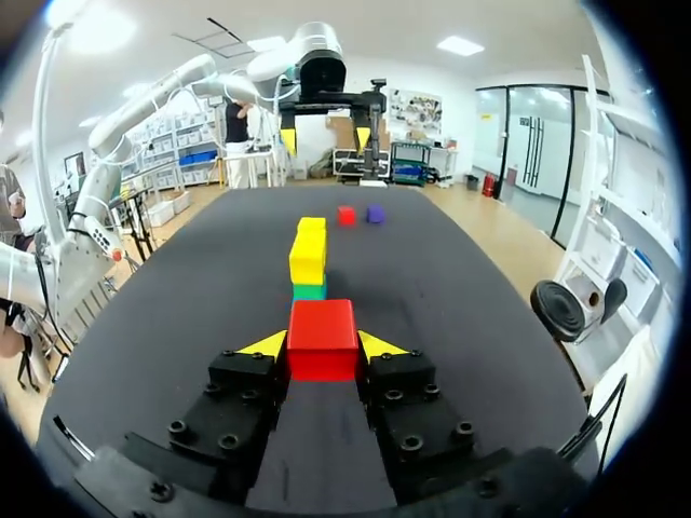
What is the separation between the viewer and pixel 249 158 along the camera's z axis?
2.071 meters

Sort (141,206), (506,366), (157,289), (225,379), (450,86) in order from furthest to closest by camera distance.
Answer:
1. (450,86)
2. (141,206)
3. (157,289)
4. (506,366)
5. (225,379)

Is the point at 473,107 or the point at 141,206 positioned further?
the point at 473,107

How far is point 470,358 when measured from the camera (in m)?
0.193

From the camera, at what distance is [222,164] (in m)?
3.761

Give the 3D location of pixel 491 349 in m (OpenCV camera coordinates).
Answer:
(0.186, 0.113, 0.198)

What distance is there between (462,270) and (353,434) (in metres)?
0.303

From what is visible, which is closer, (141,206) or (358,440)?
(358,440)

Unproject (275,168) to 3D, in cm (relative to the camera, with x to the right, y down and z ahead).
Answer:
(-72.1, -108.4, 280.1)

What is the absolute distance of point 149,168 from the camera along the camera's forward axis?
2232mm

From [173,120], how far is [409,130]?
4936 mm

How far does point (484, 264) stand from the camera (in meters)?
0.347

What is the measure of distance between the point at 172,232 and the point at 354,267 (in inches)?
105.17

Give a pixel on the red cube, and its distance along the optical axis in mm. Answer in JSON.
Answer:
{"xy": [322, 338], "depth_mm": 86}

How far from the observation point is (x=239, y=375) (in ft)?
0.212

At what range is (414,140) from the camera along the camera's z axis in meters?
4.006

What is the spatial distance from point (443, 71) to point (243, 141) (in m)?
4.231

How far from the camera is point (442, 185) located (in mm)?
3931
